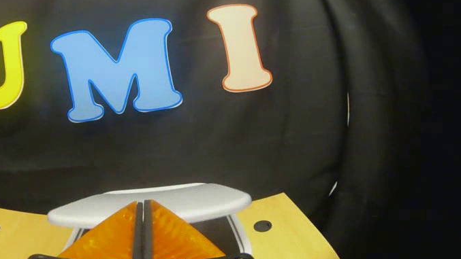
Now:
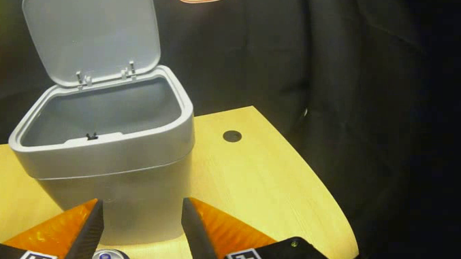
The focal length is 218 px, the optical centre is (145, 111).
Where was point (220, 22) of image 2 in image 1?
[262, 110]
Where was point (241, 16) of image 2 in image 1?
[282, 100]
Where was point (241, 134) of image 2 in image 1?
[271, 223]
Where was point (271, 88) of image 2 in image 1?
[304, 174]
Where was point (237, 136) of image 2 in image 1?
[267, 225]
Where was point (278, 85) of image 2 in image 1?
[311, 170]
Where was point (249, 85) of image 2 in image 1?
[283, 173]
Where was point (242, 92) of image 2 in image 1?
[275, 180]
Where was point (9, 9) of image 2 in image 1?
[44, 83]
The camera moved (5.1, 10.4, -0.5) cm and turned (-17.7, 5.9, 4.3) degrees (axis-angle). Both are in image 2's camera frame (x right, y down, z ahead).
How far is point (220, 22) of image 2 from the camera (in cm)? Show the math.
Match in image 1: (262, 110)
Lens distortion: too large to triangulate
Depth ~ 60.5 cm
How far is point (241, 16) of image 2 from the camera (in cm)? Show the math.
Match in image 1: (282, 100)
Lens distortion: too large to triangulate
Depth ~ 59.3 cm
